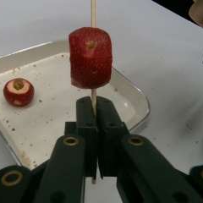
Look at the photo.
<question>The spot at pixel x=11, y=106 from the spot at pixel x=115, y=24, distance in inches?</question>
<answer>10.4</answer>
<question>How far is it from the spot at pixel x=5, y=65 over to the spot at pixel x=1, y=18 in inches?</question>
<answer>5.0</answer>
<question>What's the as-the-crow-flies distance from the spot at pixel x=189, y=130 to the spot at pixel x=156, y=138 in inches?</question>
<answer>1.9</answer>
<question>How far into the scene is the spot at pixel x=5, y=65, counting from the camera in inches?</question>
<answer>7.7</answer>
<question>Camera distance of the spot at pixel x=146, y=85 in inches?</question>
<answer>10.2</answer>
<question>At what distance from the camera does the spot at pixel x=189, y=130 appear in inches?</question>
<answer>8.9</answer>
